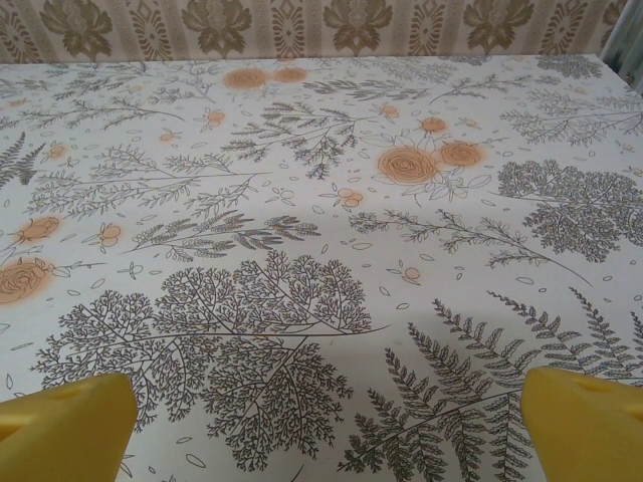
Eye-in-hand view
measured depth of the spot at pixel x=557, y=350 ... 179 millimeters
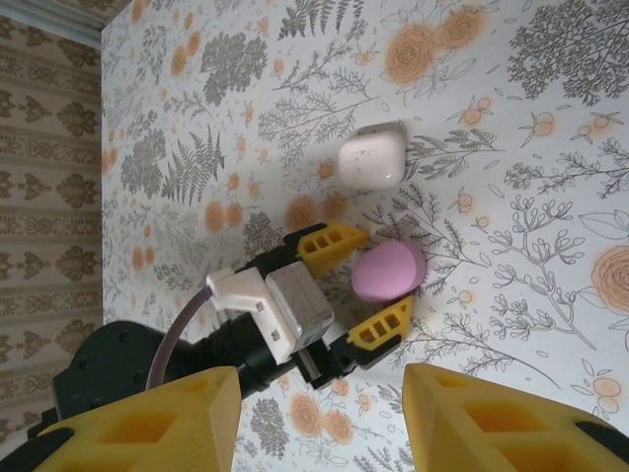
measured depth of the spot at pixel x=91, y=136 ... 775 millimeters
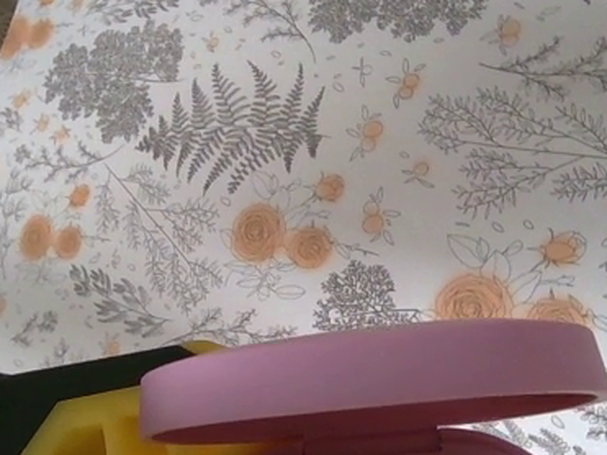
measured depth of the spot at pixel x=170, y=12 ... 518 millimeters
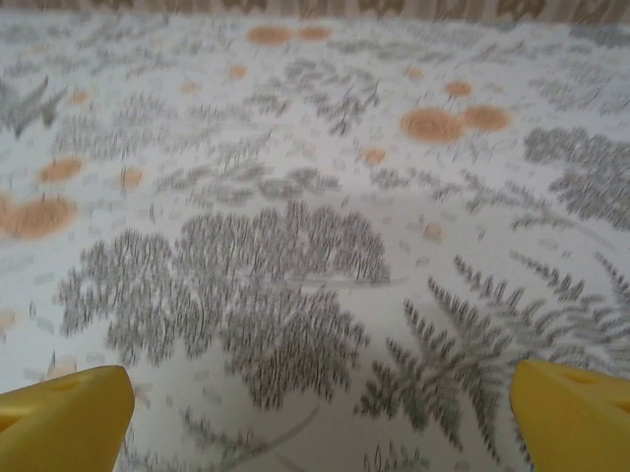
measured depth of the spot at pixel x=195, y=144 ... 247 millimeters
